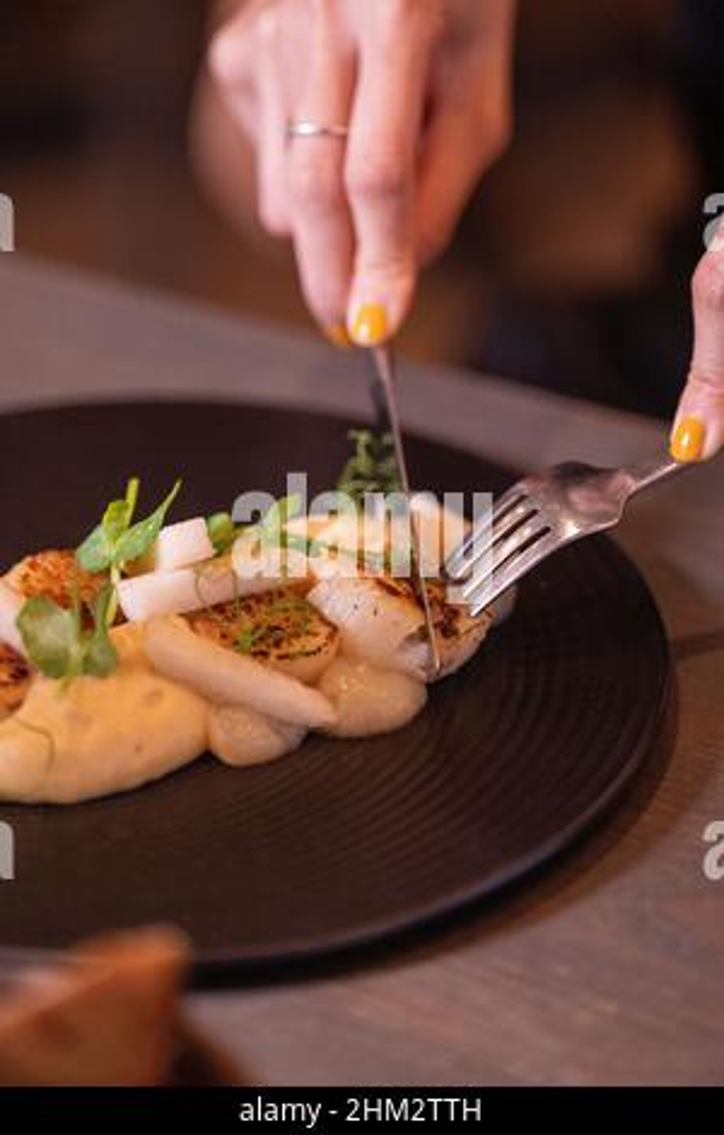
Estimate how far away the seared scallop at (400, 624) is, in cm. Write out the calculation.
Edges: (308, 595), (478, 649)
True span ≈ 5.7 cm
Span in pixels = √((478 − 308)² + (649 − 595)²) = 178 px
Focal length ≈ 2810 px
Depth = focal length × true span / span in pixels = 2810 × 5.7 / 178 = 90.0 cm
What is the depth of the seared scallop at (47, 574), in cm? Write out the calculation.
Edges: (5, 577), (102, 577)
True span ≈ 3.1 cm
Span in pixels = 102 − 5 = 97 px
Depth = focal length × true span / span in pixels = 2810 × 3.1 / 97 = 89.8 cm
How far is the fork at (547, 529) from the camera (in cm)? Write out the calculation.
Edges: (451, 603), (672, 459)
True span ≈ 8.8 cm
Span in pixels = √((672 − 451)² + (603 − 459)²) = 264 px
Depth = focal length × true span / span in pixels = 2810 × 8.8 / 264 = 93.7 cm
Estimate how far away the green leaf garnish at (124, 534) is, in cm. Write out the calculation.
Edges: (177, 480), (111, 574)
True span ≈ 3.7 cm
Span in pixels = √((177 − 111)² + (574 − 480)²) = 115 px
Depth = focal length × true span / span in pixels = 2810 × 3.7 / 115 = 90.4 cm
